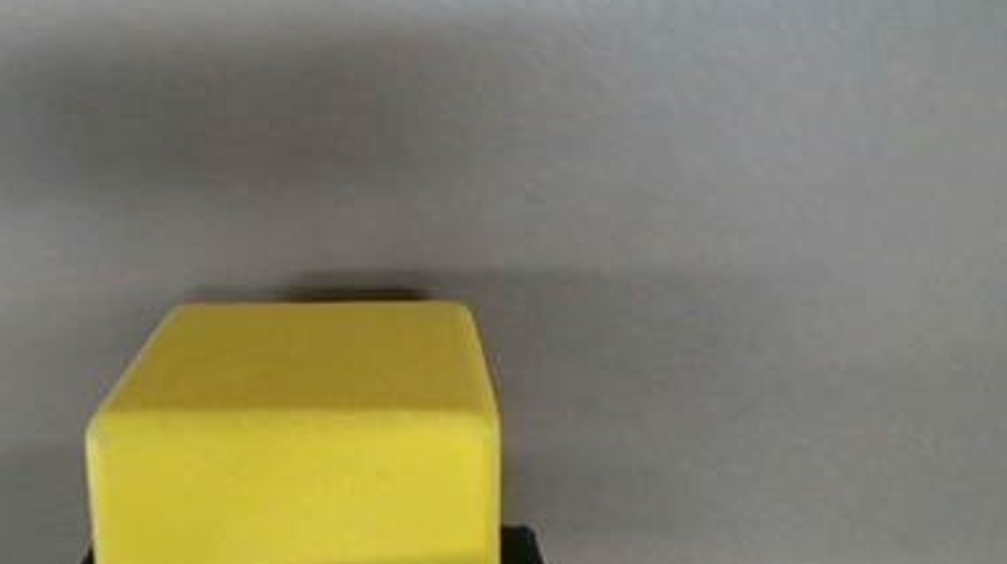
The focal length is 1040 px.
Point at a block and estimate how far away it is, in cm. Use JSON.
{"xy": [297, 458], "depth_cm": 12.5}
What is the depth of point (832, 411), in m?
0.185
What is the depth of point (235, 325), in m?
0.162
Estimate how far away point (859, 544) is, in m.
0.189
